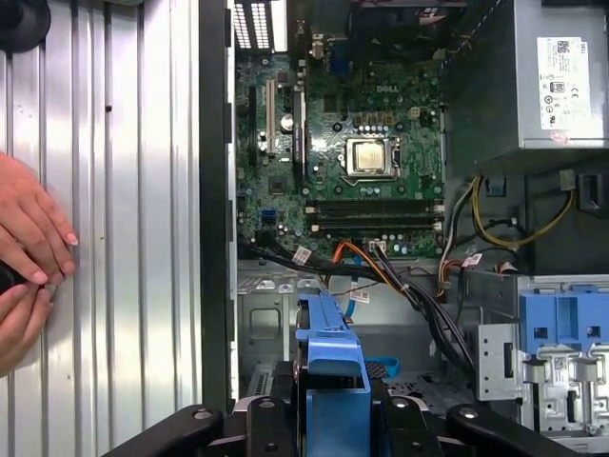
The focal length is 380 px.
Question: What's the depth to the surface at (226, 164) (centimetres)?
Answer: Seen from the camera, the surface at (226, 164) lies at a depth of 29.0 centimeters.

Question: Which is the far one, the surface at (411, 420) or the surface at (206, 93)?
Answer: When the surface at (411, 420) and the surface at (206, 93) are compared by camera distance, the farther is the surface at (206, 93).

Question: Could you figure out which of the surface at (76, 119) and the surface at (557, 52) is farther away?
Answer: Of the surface at (76, 119) and the surface at (557, 52), the camera is farther from the surface at (76, 119).

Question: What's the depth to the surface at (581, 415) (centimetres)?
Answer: From the viewpoint of this photo, the surface at (581, 415) is 30.7 centimeters away.

